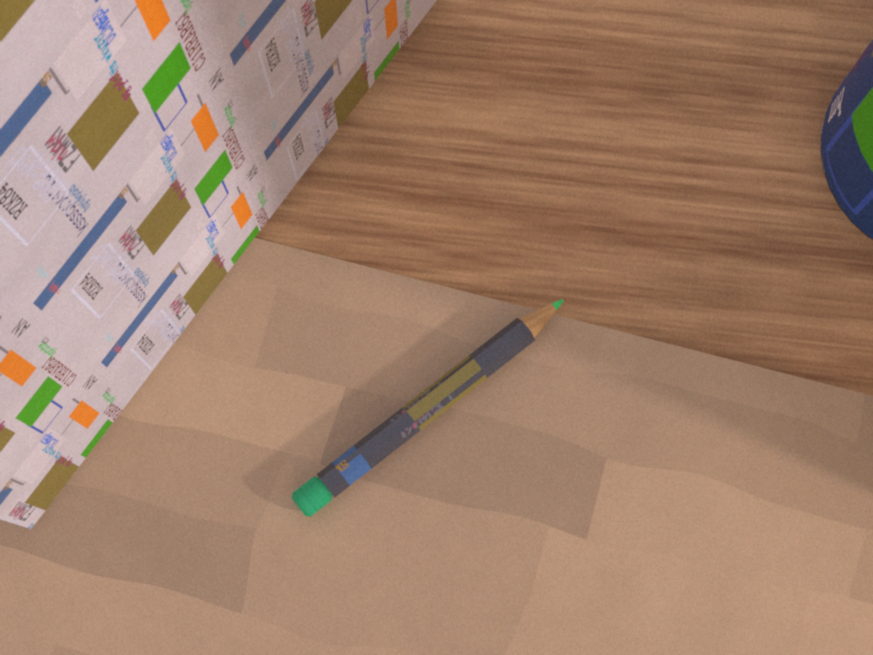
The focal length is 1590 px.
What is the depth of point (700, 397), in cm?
44.6
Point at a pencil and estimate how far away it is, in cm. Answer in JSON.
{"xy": [421, 410], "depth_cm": 43.8}
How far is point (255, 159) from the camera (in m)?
0.409
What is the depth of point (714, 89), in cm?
46.7
